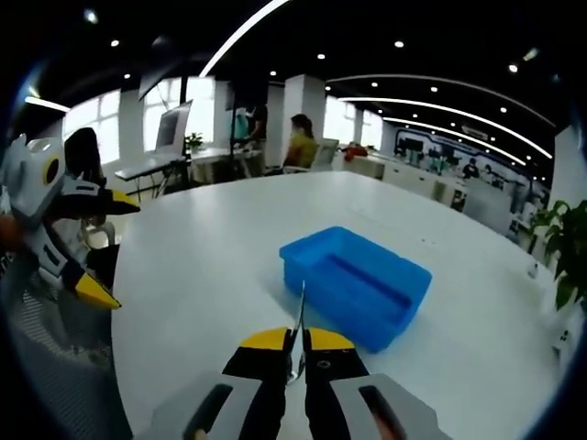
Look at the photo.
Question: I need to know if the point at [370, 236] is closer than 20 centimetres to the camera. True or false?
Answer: False

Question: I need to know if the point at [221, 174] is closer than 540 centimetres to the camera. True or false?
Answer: True

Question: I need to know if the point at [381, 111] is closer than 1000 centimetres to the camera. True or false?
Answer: True

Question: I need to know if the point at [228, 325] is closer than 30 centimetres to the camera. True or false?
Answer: True

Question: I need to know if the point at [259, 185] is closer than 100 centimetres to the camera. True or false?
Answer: True

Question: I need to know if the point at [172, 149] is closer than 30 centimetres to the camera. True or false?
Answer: False

